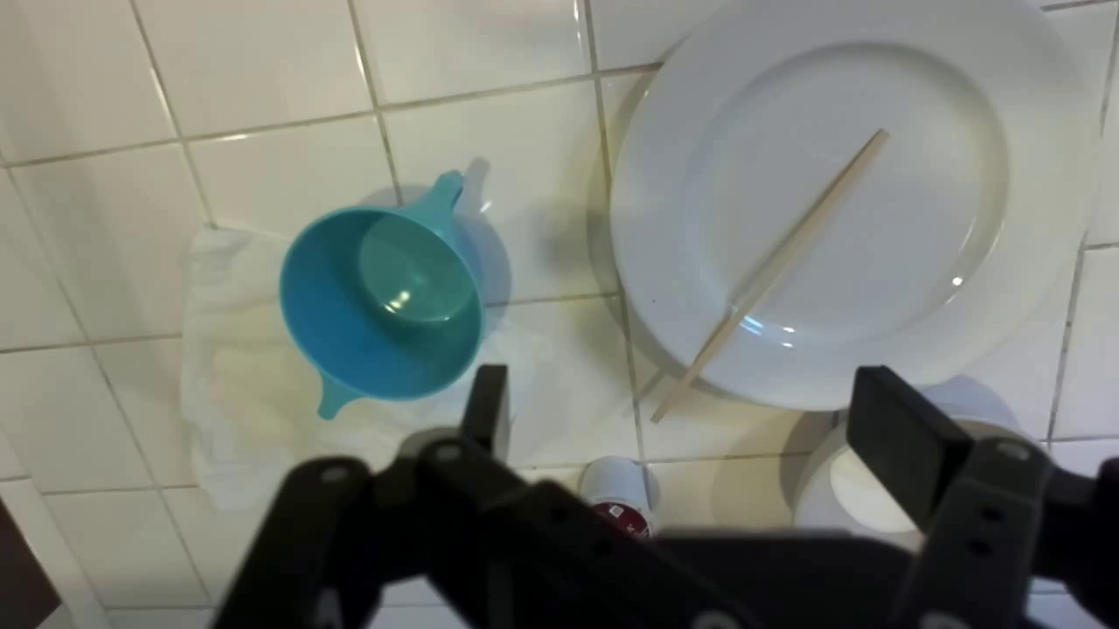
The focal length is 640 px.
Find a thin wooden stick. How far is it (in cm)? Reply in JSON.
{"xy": [759, 282], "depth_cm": 32.5}
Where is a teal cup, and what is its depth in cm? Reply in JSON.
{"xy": [382, 308], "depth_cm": 35.6}
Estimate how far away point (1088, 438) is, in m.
0.349
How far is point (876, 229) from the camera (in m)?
0.311
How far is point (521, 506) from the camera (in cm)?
9.3
